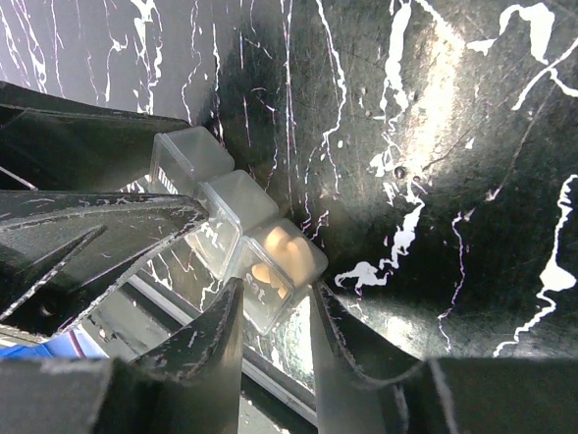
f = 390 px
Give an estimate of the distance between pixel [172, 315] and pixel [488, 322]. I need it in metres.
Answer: 0.228 m
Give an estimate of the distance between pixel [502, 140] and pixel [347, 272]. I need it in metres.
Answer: 0.069 m
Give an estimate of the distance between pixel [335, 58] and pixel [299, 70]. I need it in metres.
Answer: 0.014 m
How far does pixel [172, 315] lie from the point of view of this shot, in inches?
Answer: 11.1 in
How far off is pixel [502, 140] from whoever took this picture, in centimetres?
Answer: 9.2 cm
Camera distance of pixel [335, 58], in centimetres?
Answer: 11.4 cm
